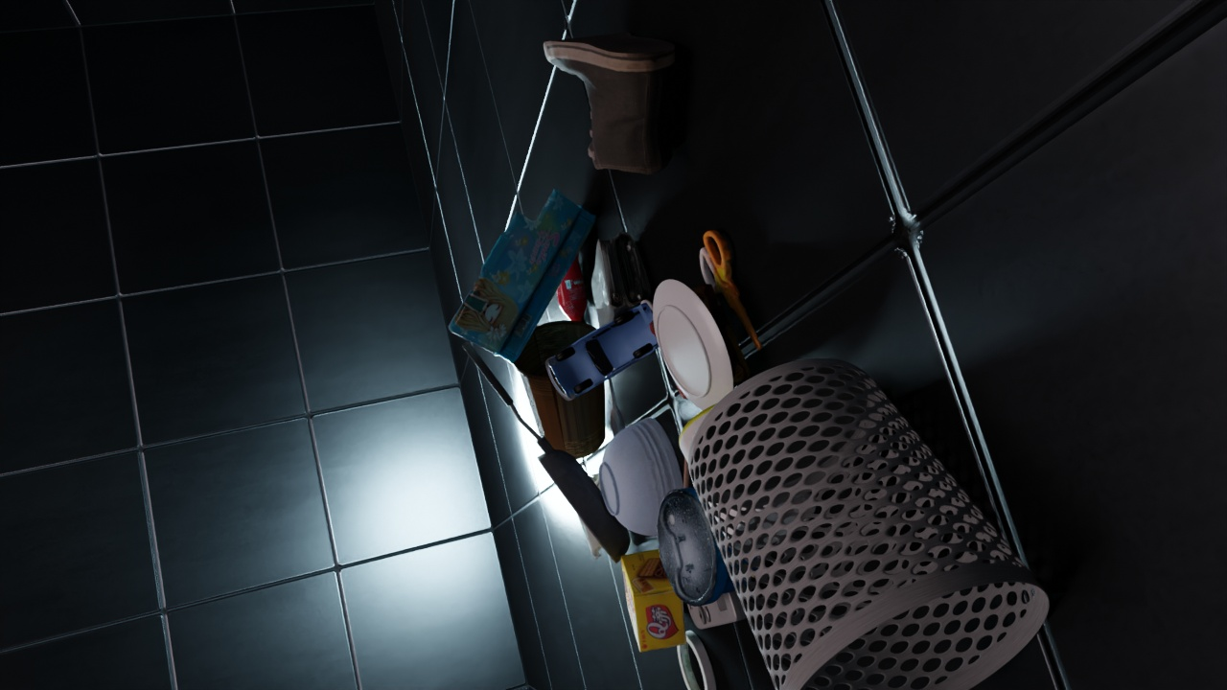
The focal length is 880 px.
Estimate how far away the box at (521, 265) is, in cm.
115.9
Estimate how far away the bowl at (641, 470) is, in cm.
109.4
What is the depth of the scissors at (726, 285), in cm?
80.0
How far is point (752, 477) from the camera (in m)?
0.716
